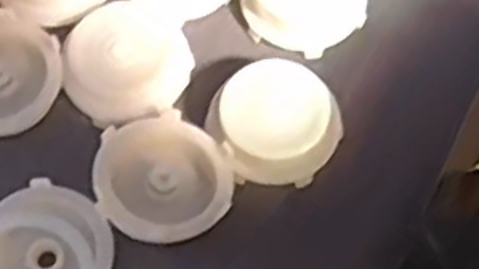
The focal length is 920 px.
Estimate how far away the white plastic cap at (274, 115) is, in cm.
37.8
